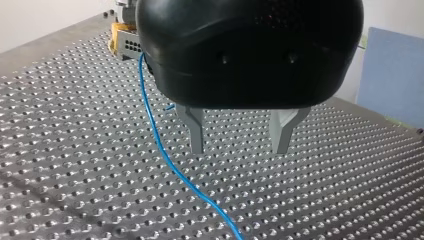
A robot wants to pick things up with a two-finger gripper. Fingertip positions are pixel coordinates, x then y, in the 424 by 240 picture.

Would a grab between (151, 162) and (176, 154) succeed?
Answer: Yes

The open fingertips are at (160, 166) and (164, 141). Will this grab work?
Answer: No

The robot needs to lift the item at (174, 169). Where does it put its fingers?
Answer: [[154, 161], [174, 156]]

